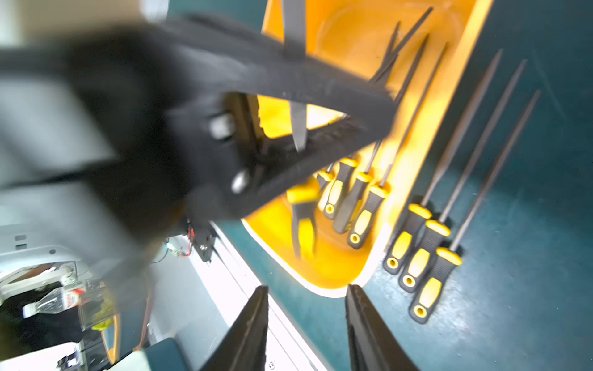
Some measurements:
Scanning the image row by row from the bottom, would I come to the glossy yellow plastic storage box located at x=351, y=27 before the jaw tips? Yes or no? No
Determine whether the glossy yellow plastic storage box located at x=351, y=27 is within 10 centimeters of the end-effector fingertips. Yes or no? No
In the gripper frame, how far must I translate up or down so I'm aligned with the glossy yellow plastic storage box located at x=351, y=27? Up: 12.6 centimeters
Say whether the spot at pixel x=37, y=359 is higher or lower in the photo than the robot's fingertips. Lower
